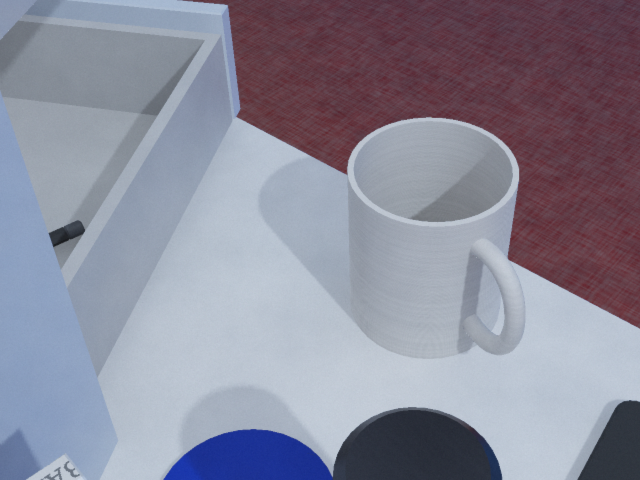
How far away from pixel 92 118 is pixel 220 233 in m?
0.141

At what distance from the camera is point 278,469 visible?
0.433m

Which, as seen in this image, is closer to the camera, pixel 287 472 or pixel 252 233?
pixel 287 472

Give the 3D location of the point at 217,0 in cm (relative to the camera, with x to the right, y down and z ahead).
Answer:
(-27.8, -64.9, 246.4)

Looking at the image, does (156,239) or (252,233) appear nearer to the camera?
(156,239)

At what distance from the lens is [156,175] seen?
19.86 inches

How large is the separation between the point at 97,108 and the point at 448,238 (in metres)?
0.315

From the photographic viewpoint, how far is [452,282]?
0.443 meters

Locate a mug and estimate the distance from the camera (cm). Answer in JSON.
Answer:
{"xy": [433, 264], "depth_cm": 43.3}

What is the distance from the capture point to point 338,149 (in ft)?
6.481

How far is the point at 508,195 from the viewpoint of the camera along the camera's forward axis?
0.429 metres

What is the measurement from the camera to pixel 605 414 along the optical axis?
453mm

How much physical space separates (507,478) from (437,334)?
0.080 m

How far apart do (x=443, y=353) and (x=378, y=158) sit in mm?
109

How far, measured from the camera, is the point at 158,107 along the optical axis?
619mm

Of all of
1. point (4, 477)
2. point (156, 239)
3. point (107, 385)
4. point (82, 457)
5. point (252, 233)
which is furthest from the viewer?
point (252, 233)

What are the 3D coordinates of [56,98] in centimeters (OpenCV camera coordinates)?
(-18.5, -9.9, 63.6)

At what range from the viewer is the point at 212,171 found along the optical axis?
602mm
